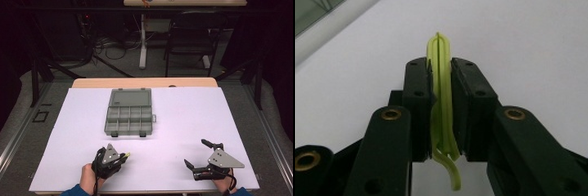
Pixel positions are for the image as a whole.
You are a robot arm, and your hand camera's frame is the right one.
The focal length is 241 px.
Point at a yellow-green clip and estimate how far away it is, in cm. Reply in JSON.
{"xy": [442, 100], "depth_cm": 9.3}
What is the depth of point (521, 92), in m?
0.14
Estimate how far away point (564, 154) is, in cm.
5.7
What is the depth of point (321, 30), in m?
0.17
